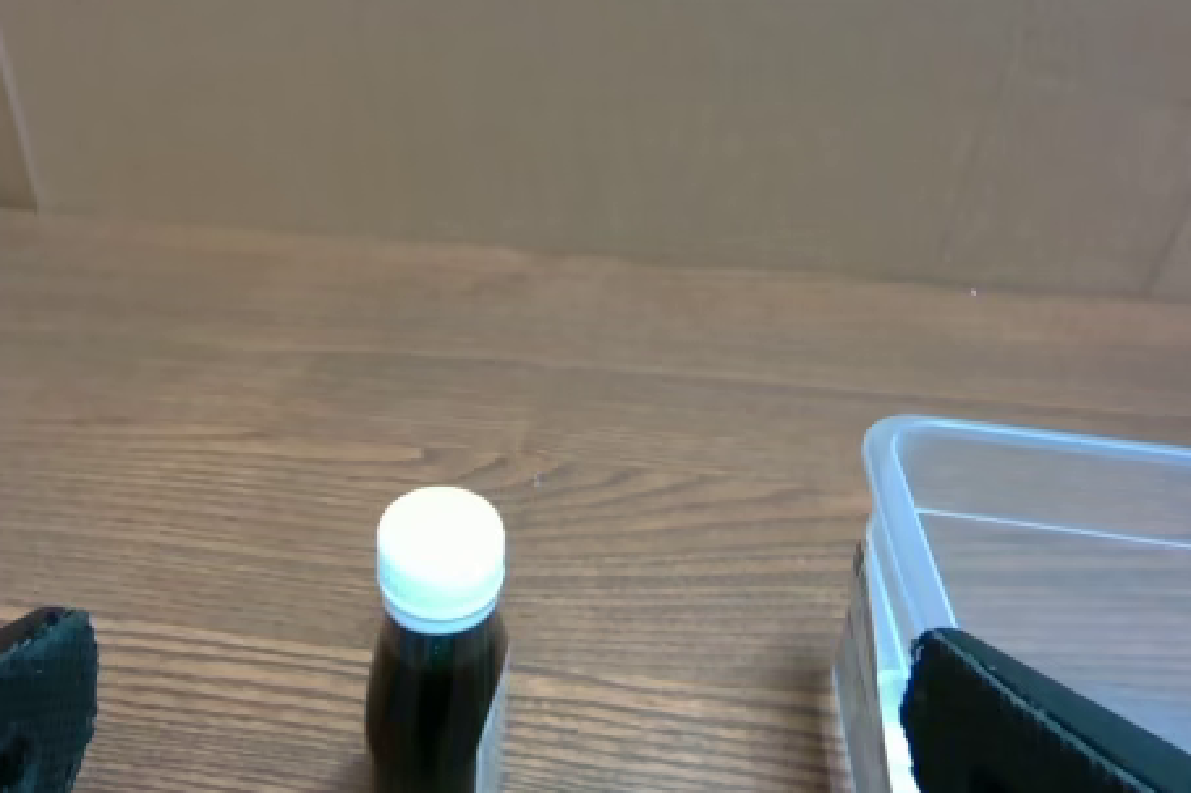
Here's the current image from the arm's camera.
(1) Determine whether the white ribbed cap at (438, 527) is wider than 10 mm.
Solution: Yes.
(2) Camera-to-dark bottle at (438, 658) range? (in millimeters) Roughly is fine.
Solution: Approx. 184 mm.
